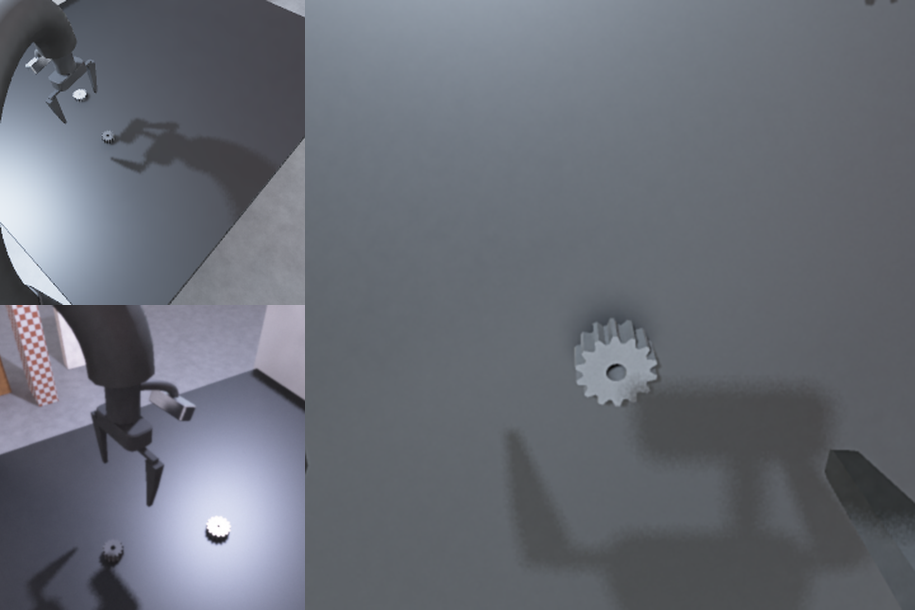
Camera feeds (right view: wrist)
Tell me the distance from the camera to pixel (x=523, y=188). (in m) 0.213
What distance separates the gear at (x=610, y=351) from the camera? (in m) 0.228
how far away is pixel (x=435, y=33) from the camera in this shot
(in m) 0.187
If you stretched a string from pixel (x=384, y=41) straight to pixel (x=523, y=188), how long would it be? (in m) 0.067
